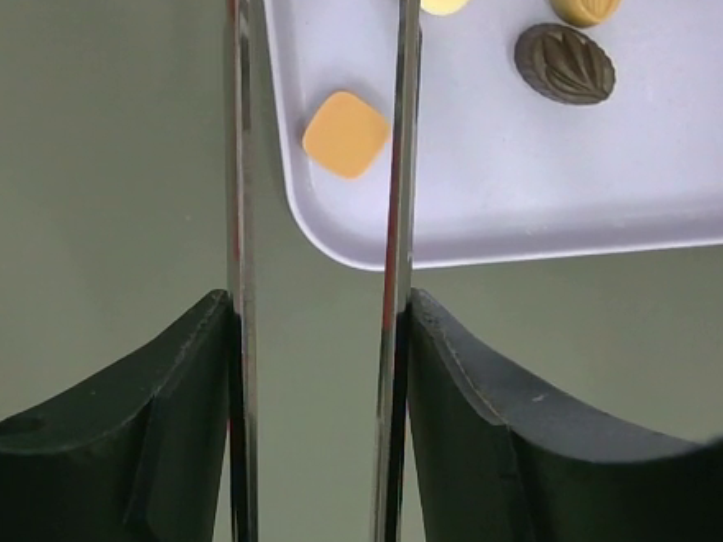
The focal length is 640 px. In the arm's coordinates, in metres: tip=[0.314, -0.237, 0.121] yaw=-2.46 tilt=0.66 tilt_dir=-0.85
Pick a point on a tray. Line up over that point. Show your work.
Tray: pixel (705, 148)
Spot straight below the gripper: (328, 218)
Offset right in the picture ≈ 0.139 m
Offset up in the picture ≈ 0.027 m
Picture right, in the arm's axes = (cos(yaw), sin(yaw)) = (cos(-2.46), sin(-2.46)) = (-0.777, -0.630)
Picture up, in the arm's axes = (-sin(yaw), cos(yaw)) = (0.630, -0.777)
Move = offset right × picture right + offset up × picture up = 0.139 × (-0.777, -0.630) + 0.027 × (0.630, -0.777) = (-0.091, -0.109) m
Goal = tip + move = (0.314, -0.237) + (-0.091, -0.109) = (0.223, -0.346) m
Distance to move = √((-0.091)² + (-0.109)²) = 0.142 m
Lined up to begin with (within 0.02 m)? 0.142 ≥ 0.02, so no
